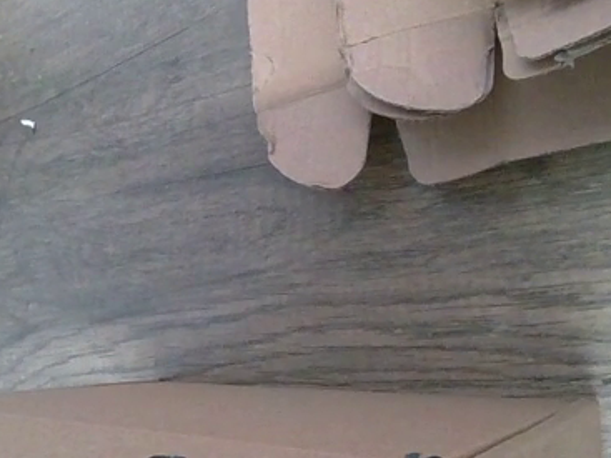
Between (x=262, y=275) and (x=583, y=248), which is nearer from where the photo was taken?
(x=583, y=248)

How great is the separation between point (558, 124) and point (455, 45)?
45mm

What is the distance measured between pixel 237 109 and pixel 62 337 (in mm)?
167

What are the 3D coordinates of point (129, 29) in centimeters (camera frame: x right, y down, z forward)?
(-9.5, -10.8, 35.2)

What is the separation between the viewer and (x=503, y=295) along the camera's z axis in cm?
23.2

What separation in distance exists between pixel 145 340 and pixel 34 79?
185 mm

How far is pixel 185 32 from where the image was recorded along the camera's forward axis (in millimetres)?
329

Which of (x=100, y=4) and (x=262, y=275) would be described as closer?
(x=262, y=275)

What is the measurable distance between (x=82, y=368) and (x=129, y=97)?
0.150 metres

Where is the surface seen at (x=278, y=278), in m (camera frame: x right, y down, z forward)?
(-0.012, 0.022, 0.285)

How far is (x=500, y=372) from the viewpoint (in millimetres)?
231

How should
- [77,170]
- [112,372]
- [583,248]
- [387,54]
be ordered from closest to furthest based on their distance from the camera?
[583,248] < [387,54] < [112,372] < [77,170]

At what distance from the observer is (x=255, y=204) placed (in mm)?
296

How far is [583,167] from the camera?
0.222m

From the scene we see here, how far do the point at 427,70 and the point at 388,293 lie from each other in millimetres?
86

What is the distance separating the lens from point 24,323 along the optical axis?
38.2cm

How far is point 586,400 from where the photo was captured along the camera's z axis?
0.681 feet

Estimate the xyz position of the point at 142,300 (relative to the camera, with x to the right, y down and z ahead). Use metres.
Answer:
(-0.084, 0.037, 0.329)

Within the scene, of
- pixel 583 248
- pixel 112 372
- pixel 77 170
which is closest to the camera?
pixel 583 248

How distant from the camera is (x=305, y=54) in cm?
28.3

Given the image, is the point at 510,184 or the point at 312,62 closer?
the point at 510,184

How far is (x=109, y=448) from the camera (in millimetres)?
151

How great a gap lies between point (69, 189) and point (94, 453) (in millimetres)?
247
